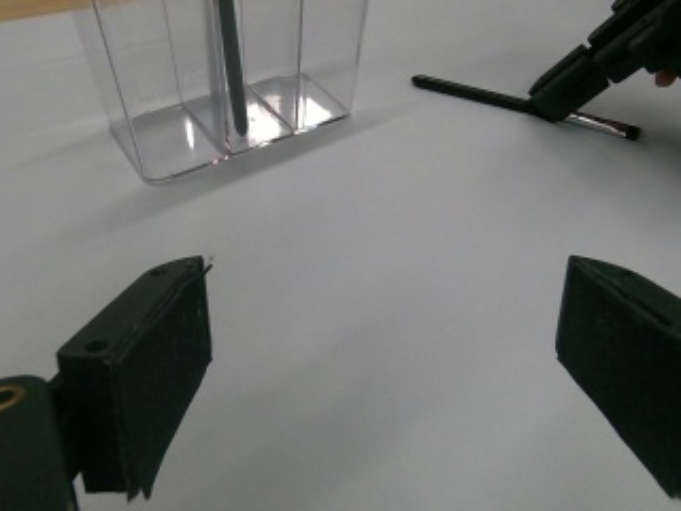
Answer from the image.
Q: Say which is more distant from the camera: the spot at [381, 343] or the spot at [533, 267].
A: The spot at [533, 267]
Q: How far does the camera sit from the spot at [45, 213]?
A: Roughly 20.5 cm
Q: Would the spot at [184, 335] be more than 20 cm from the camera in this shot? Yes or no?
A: No
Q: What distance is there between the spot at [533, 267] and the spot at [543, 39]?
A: Roughly 25.9 cm
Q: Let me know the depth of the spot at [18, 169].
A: Roughly 22.1 cm
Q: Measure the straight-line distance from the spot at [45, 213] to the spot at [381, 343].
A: Roughly 16.0 cm
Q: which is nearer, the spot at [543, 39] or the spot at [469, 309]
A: The spot at [469, 309]
